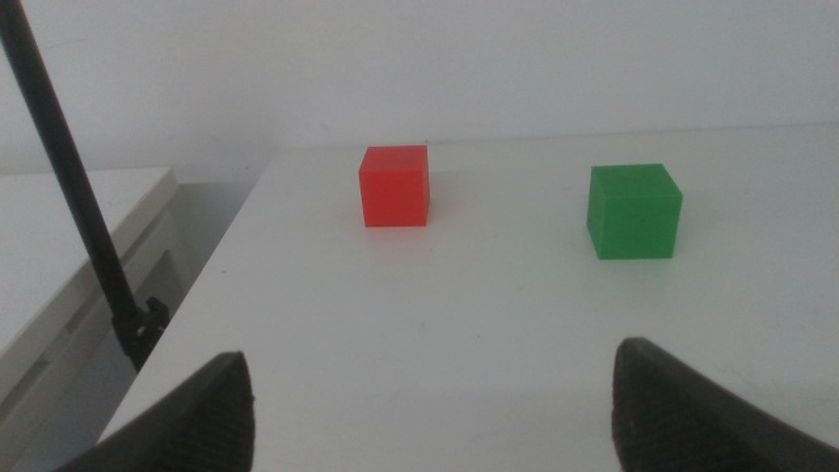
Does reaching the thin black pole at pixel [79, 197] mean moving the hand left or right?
Left.
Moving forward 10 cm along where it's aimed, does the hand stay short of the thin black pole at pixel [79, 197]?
Yes.
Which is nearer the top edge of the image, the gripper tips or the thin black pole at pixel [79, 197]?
The thin black pole at pixel [79, 197].
